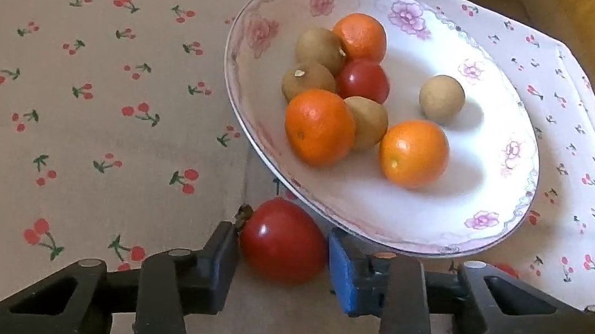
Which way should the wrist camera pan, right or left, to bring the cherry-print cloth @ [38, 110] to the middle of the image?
left
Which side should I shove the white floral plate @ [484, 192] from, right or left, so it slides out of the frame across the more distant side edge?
right
